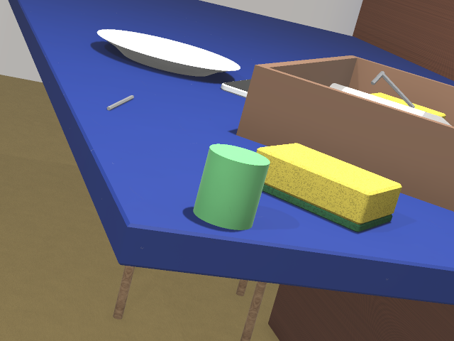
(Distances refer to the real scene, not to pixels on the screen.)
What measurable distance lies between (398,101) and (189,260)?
24.62 inches

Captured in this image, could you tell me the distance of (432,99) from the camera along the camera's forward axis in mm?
1191

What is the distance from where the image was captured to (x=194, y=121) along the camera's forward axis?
3.013ft

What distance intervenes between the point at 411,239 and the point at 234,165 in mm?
185

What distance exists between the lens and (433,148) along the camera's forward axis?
83.2cm

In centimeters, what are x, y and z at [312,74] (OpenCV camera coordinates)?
(10.2, -11.3, 104.9)

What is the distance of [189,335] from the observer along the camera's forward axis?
8.444 feet

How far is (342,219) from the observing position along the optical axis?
69.2 centimetres

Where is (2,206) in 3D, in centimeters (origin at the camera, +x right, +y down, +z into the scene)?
(-81.0, 12.9, 318.1)

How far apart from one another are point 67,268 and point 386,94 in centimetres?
180.3

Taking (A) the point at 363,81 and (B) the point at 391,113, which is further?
(A) the point at 363,81

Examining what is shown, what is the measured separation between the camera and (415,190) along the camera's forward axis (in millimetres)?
845

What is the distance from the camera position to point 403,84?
47.34 inches

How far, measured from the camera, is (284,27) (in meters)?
2.253

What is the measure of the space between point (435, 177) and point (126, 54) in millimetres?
504

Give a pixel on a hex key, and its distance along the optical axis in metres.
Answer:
(394, 87), 1.112 metres

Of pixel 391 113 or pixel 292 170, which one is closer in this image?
pixel 292 170

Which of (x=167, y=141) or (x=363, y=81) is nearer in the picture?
(x=167, y=141)
